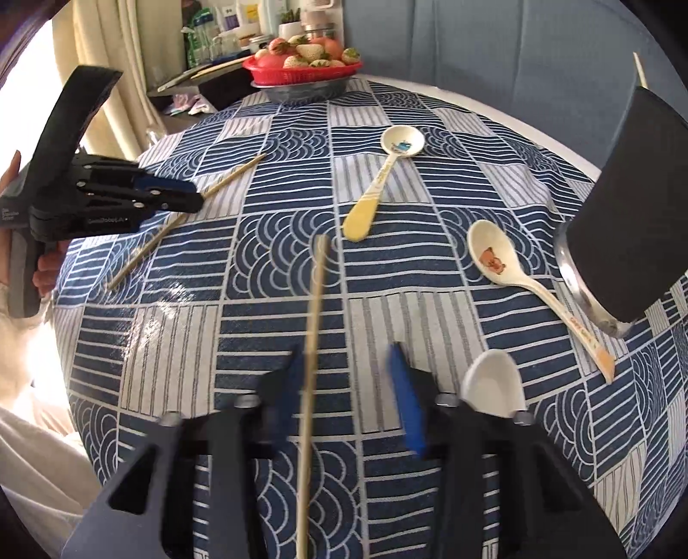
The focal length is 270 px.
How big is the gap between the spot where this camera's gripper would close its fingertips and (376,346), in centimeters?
1.7

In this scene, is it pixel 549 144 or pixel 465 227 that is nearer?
pixel 465 227

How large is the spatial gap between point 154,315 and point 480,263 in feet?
0.688

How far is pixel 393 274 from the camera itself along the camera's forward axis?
0.506 ft

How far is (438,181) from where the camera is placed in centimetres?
20.4

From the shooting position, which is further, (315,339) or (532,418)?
(315,339)

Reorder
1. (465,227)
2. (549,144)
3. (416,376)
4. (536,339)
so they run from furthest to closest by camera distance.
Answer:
(549,144), (465,227), (536,339), (416,376)

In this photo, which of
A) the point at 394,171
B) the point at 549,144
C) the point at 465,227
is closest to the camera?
the point at 465,227

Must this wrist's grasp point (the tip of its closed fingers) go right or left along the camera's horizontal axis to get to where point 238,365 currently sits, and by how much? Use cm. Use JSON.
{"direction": "left", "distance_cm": 5.6}

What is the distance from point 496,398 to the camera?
0.098 metres

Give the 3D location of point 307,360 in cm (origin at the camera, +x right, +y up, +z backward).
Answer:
(-1.7, -3.6, -12.6)

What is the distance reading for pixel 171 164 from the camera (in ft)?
0.827

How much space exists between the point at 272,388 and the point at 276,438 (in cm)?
2.0

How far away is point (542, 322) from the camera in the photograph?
5.14 inches

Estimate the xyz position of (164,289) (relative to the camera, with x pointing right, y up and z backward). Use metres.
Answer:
(-0.123, -0.002, -0.154)

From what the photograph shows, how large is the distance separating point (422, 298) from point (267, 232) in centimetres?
11.1

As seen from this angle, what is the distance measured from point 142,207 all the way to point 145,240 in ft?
0.214

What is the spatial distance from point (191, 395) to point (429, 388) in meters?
0.118

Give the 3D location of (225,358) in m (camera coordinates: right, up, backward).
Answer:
(-0.063, -0.039, -0.129)

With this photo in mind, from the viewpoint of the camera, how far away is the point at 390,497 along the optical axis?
3.54 inches

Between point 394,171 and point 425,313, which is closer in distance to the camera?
point 425,313

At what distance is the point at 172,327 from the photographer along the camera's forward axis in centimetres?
13.8

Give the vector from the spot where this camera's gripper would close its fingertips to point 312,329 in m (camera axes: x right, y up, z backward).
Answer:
(-0.017, 0.014, -0.008)

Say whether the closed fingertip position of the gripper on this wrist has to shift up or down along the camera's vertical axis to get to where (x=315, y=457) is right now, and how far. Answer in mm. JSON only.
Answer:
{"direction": "down", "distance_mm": 42}

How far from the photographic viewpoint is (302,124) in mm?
273

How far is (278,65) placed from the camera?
0.251 m

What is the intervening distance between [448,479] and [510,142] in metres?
0.366
